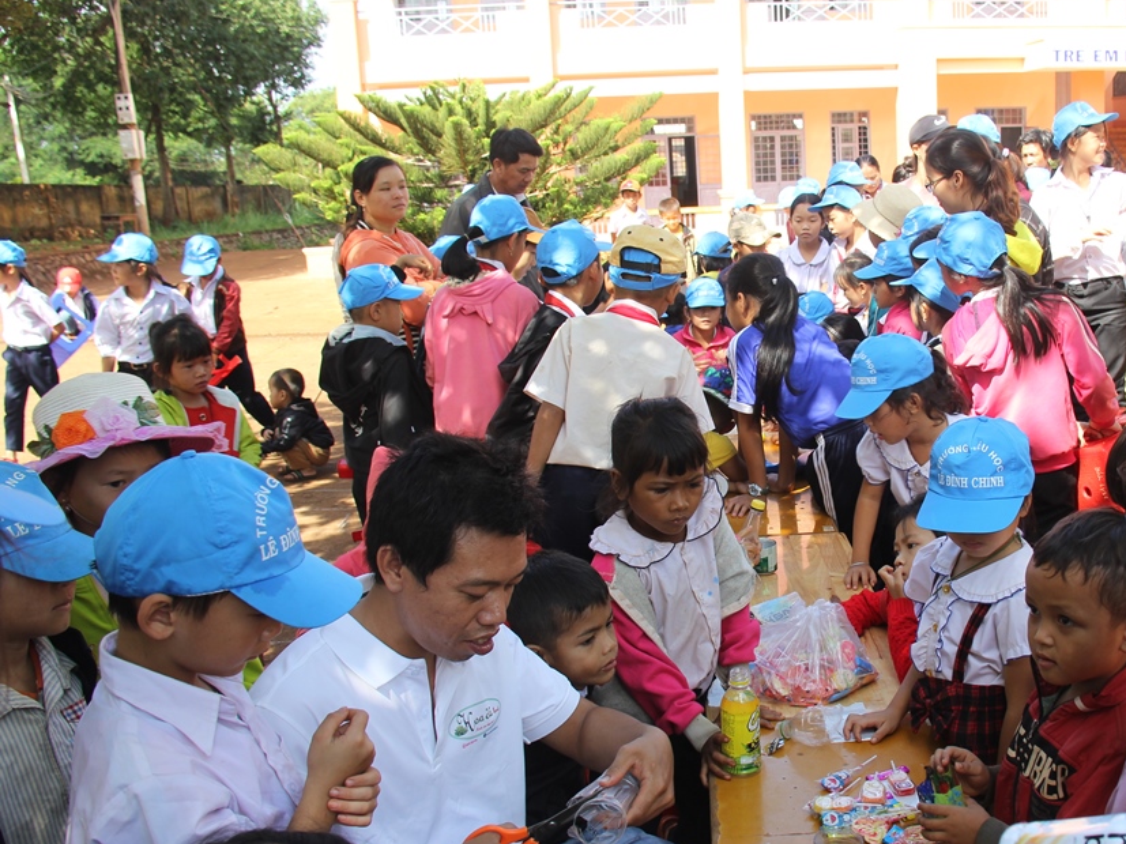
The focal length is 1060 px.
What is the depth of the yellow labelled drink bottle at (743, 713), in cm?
248.0
